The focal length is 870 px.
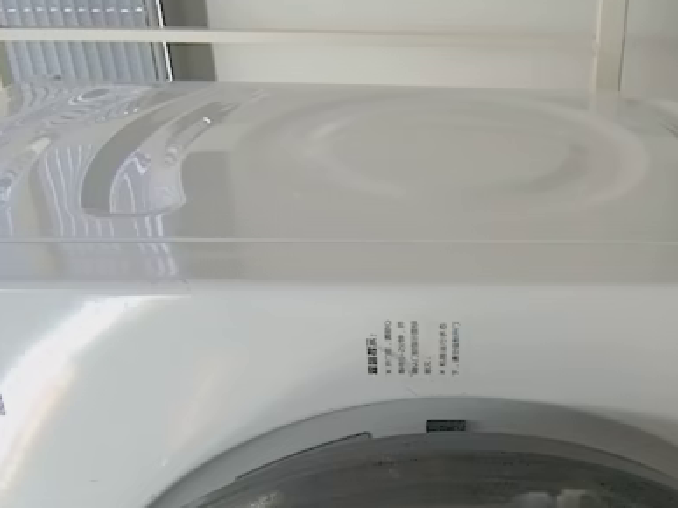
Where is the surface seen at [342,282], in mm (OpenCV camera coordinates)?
(2, 13, 394)

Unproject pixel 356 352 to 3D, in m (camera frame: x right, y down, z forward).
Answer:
(0.008, 0.046, 0.407)

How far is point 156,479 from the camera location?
0.450m

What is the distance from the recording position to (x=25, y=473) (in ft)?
1.498

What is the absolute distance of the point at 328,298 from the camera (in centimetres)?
39.6

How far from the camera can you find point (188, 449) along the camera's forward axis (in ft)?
1.449

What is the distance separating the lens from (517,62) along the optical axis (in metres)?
1.124

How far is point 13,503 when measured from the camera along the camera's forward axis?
18.30 inches

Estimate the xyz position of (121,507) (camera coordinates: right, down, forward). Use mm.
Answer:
(-110, 130, 458)

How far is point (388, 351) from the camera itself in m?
0.404

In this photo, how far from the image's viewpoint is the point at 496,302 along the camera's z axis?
38.6 cm

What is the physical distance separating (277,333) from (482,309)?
0.094 meters

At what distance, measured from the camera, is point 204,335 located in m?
0.412
